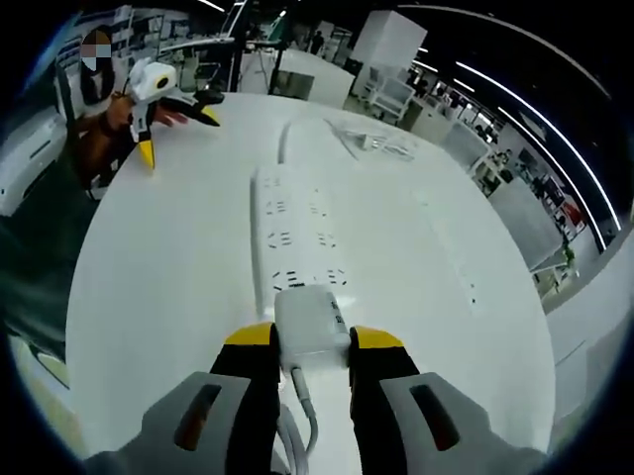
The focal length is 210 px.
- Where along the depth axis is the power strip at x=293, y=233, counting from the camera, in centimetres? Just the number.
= 22.4
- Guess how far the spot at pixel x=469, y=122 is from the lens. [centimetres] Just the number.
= 326.5
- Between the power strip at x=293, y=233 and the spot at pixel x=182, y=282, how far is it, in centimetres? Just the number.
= 13.2
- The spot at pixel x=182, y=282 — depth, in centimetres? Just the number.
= 18.4
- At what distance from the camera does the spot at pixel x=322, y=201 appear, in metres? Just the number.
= 0.277
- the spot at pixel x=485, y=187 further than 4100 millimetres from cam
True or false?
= false
